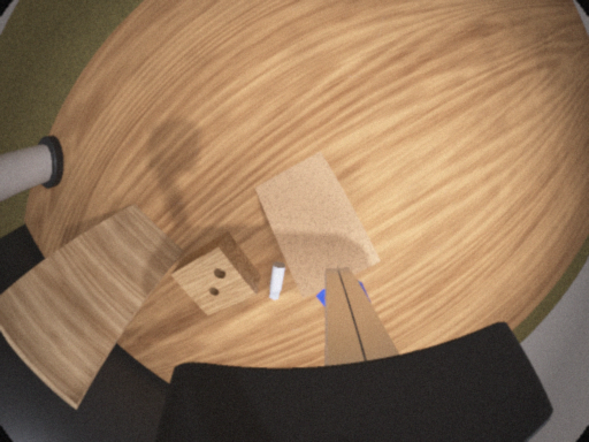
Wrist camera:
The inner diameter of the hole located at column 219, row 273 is 1.4 cm.
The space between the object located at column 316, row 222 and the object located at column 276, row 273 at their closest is 1.8 cm.
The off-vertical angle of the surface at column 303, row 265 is 55°.
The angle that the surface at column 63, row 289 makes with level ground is 90°.
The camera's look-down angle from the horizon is 69°.
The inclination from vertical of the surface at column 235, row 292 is 90°.
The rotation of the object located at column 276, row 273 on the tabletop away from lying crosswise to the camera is 81°.
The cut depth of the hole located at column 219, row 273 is 1.5 cm.
